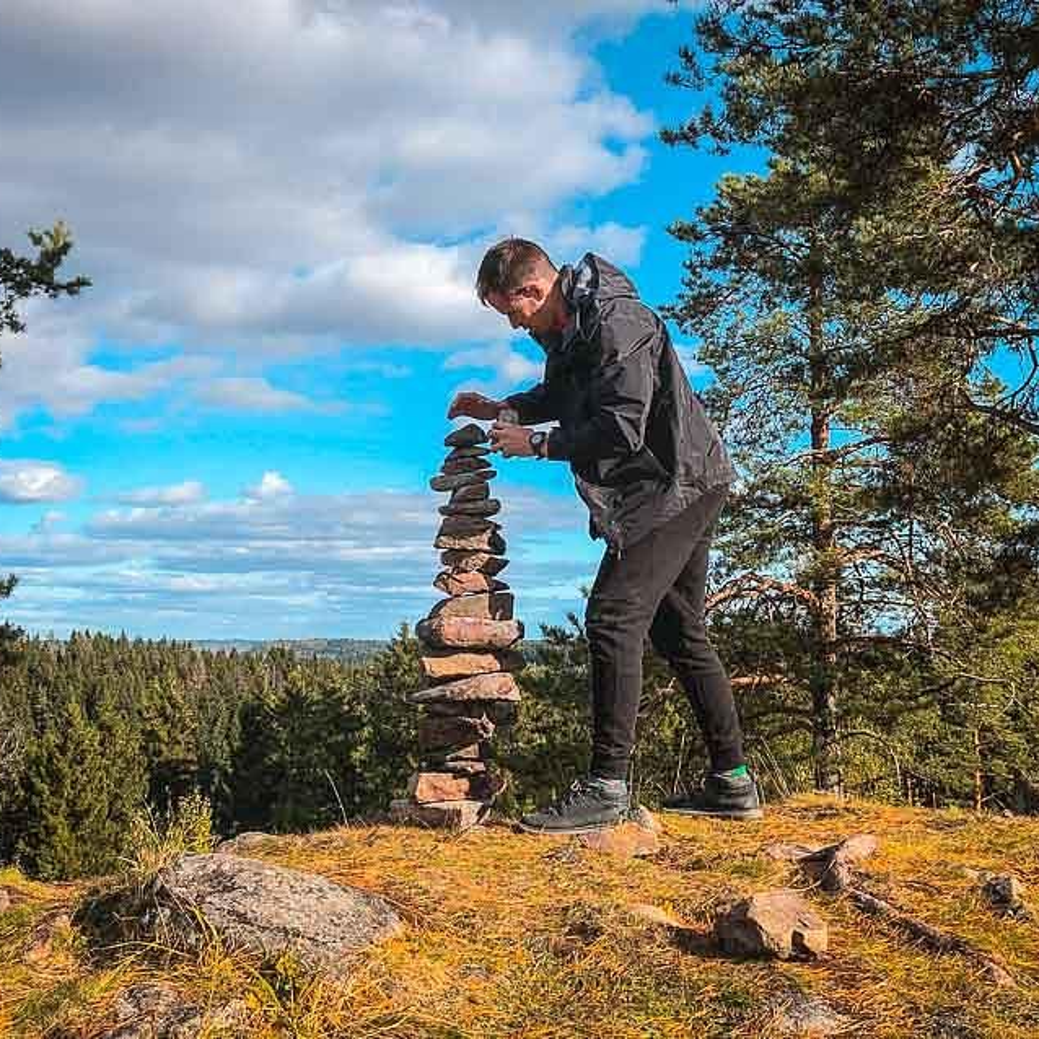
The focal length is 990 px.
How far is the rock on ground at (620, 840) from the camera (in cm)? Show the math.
Opposite edges: (583, 847), (657, 833)
True size ≈ 33.3 cm
Size in pixels = √((657 - 583)² + (847 - 833)²) = 75 px
Depth = focal length · true size / size in pixels = 990 · 33.3 / 75 = 439.6 cm
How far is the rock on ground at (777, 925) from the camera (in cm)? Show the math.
Opposite edges: (713, 926), (828, 926)
True size ≈ 35.6 cm
Size in pixels = 828 - 713 = 115 px
Depth = focal length · true size / size in pixels = 990 · 35.6 / 115 = 306.5 cm
